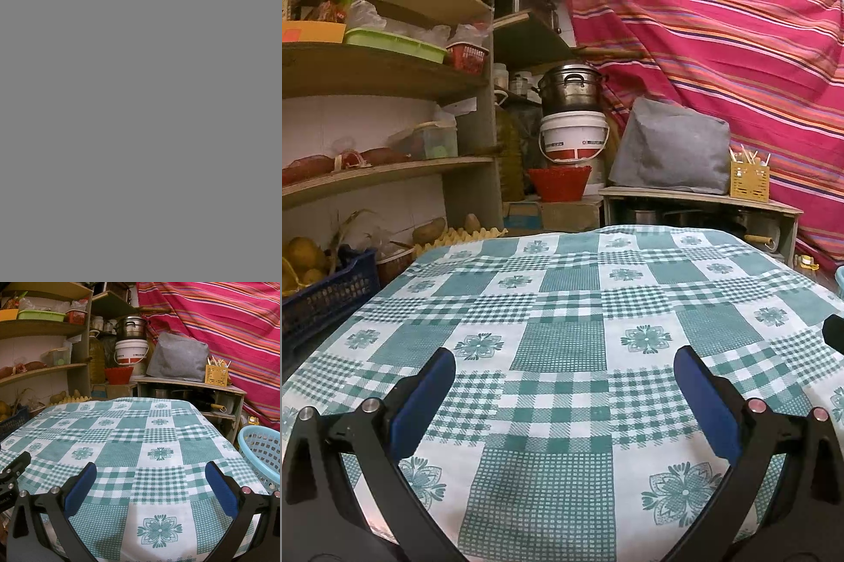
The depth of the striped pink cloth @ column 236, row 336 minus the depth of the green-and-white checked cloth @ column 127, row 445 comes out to 47 cm.
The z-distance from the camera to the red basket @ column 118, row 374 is 89 cm.
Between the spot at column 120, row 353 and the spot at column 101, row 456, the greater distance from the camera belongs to the spot at column 120, row 353.
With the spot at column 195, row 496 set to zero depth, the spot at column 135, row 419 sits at 26 cm.
